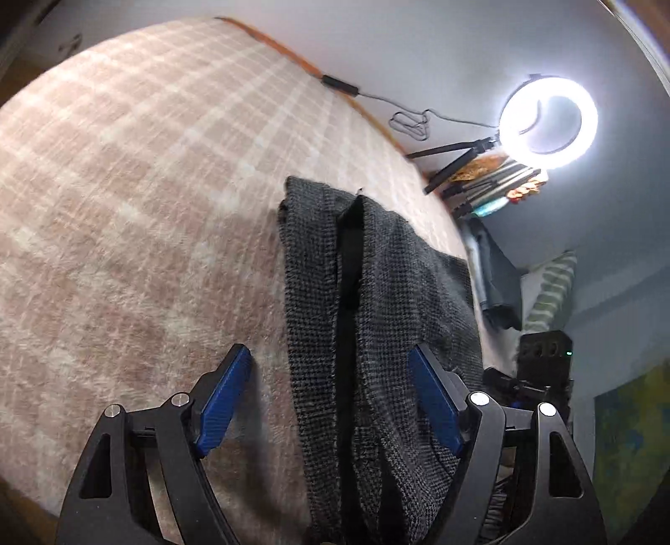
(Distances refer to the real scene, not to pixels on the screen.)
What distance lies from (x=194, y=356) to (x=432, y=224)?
0.436 m

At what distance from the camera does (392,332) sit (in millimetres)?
131

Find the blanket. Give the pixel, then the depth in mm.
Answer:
(125, 201), 92 mm

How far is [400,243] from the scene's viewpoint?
0.154 m

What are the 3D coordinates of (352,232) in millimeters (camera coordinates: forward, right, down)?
(142, 13, -25)

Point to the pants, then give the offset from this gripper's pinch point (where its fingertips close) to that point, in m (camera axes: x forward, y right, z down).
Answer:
(377,302), offset (0.002, 0.025, -0.022)

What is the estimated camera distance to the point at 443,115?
42.7 centimetres

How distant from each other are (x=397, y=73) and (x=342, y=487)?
58.8cm

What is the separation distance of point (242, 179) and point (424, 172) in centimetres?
55.7

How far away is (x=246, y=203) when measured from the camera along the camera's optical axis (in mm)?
149

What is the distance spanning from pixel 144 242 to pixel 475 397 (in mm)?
149

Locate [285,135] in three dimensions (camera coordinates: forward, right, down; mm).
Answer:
(209, -40, -131)

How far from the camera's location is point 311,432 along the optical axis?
0.102 m

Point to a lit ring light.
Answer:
(549, 122)

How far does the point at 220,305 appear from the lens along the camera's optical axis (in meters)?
0.114

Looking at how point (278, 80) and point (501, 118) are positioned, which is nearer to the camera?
point (278, 80)

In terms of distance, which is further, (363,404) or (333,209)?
(333,209)

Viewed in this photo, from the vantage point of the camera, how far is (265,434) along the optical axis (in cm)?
10.2

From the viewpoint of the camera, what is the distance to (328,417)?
106mm

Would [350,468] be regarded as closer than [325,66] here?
Yes
